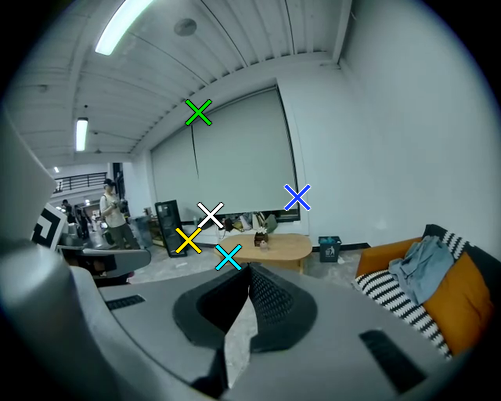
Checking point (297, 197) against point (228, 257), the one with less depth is point (228, 257).
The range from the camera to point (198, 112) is 6.1 feet.
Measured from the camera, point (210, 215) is 7.3 feet away.
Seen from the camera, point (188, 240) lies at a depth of 7.6 feet.
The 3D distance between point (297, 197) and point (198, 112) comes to 7.8 feet.
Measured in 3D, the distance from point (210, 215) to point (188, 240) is 2.7 feet.
